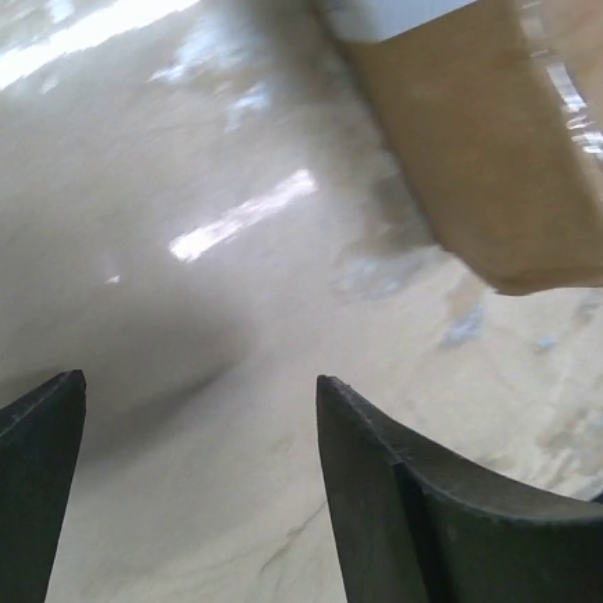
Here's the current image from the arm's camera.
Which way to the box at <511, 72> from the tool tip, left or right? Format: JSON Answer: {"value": "right"}
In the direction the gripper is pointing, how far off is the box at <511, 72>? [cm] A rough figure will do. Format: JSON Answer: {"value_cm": 3}
